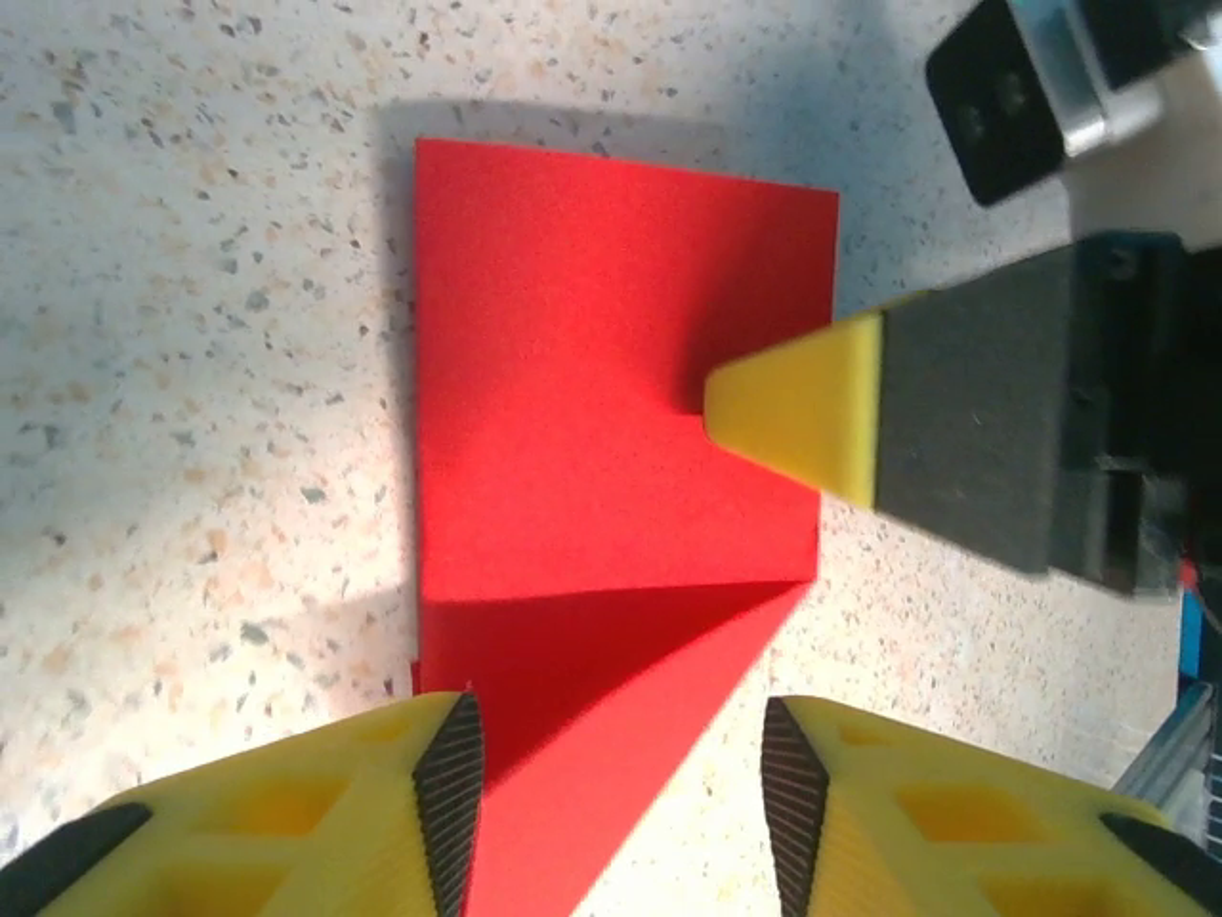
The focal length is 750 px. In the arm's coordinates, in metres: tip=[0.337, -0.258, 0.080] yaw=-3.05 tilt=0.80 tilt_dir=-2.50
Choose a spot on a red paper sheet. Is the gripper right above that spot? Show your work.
Red paper sheet: pixel (613, 564)
Going straight down, the gripper lands at: (388, 606)
Error right in the image ≈ 0.046 m
Error up in the image ≈ 0.005 m
Image right, in the arm's axes = (cos(yaw), sin(yaw)) = (cos(-3.05), sin(-3.05)) = (-0.996, -0.091)
Image up, in the arm's axes = (-sin(yaw), cos(yaw)) = (0.091, -0.996)
Move = error right · image right + error up · image up = 0.046 · (-0.996, -0.091) + 0.005 · (0.091, -0.996) = (-0.045, -0.009) m
Target = tip + move = (0.337, -0.258) + (-0.045, -0.009) = (0.292, -0.267) m
Distance to move = √((-0.045)² + (-0.009)²) = 0.046 m
Lined up (within 0.02 m)? 0.046 ≥ 0.02, so no
